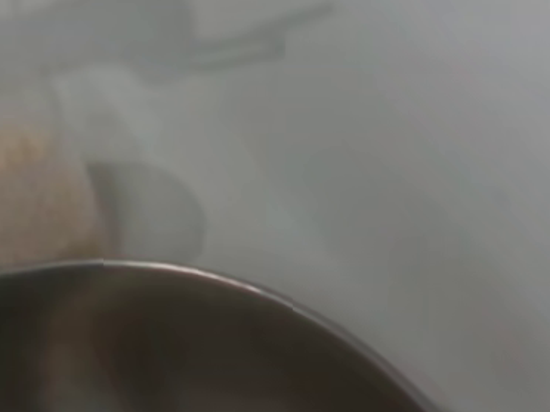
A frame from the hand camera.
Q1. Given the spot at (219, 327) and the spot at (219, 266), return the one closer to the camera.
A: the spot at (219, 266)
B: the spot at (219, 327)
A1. B

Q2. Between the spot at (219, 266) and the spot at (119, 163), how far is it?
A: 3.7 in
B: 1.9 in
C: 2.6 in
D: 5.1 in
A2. C

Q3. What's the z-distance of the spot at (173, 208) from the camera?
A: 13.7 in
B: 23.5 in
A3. A

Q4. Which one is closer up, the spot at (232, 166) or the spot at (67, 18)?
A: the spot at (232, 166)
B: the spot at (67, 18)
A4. A

